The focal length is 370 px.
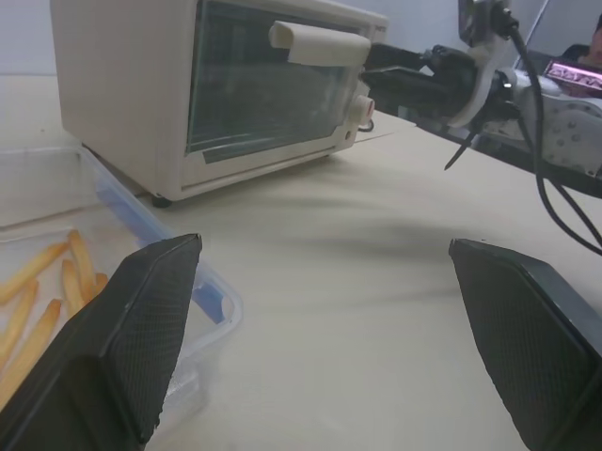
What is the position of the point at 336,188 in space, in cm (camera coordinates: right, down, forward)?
(3.9, -4.3, 41.5)

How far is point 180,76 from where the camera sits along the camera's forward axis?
0.242 meters

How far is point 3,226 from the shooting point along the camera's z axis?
25.3 cm

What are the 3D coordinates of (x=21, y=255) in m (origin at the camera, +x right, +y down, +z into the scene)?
(-0.179, 0.018, 0.235)

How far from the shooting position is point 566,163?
0.303m

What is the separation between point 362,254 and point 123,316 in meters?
0.268

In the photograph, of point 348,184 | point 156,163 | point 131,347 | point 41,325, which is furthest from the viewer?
point 348,184

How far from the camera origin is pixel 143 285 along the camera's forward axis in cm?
6.8

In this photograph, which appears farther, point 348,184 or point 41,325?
point 348,184

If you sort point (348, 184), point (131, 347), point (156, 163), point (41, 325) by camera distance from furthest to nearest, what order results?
point (348, 184), point (156, 163), point (41, 325), point (131, 347)

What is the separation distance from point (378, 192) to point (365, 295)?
188mm

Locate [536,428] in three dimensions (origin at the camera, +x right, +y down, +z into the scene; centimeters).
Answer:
(4.3, 3.7, 6.6)

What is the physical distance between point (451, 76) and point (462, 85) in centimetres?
1.1

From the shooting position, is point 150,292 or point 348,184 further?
point 348,184

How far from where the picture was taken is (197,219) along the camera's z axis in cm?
30.8

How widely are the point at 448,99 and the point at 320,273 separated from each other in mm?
174

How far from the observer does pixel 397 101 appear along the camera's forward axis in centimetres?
30.9

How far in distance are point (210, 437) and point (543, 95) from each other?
1.109 ft

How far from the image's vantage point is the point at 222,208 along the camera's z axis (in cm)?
33.1

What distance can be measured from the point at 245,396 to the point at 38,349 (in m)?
0.106

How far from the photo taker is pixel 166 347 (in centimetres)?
7.6

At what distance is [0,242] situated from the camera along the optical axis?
24.0cm

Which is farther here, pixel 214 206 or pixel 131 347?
pixel 214 206
